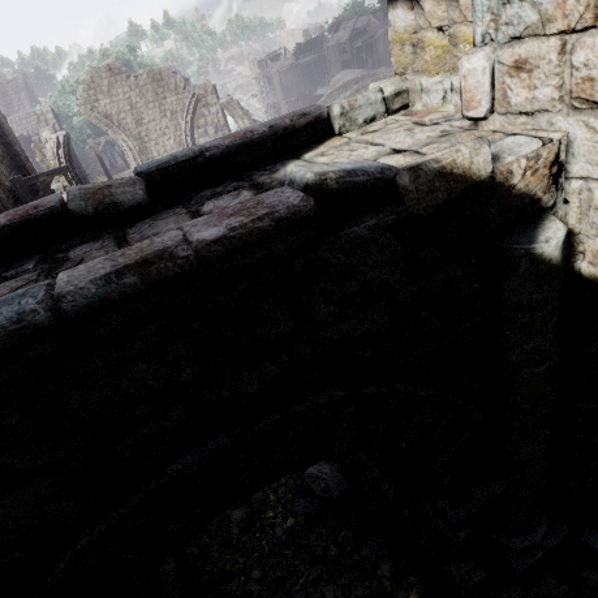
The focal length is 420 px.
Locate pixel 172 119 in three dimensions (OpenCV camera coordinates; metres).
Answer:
(-6.30, -9.03, 21.15)

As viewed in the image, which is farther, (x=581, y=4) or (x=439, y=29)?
(x=439, y=29)

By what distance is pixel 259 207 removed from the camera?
6.16 feet

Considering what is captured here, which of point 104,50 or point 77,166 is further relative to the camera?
point 104,50

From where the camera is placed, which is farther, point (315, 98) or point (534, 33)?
point (315, 98)

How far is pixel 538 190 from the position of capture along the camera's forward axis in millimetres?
2520

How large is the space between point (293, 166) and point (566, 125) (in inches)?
68.2

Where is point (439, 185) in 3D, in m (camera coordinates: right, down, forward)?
(0.74, -0.60, 2.16)

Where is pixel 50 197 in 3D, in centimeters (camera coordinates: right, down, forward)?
(-185, -76, 318)

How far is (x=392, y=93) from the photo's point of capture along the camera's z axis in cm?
375

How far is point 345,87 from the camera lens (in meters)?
39.0

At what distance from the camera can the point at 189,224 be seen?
1.91m

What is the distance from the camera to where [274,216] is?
1.83 metres

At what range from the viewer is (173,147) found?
71.3ft

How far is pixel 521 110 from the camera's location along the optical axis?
2.60 metres

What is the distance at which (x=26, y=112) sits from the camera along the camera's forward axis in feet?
173

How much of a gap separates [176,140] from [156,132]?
98 cm

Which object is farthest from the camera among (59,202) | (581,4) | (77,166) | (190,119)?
(77,166)

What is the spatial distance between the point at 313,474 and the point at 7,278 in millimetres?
4720

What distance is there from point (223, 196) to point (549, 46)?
2.23 meters

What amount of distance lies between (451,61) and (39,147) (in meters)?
31.8

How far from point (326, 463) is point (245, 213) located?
5.24m

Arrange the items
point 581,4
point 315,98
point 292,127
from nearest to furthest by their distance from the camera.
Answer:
point 581,4 < point 292,127 < point 315,98
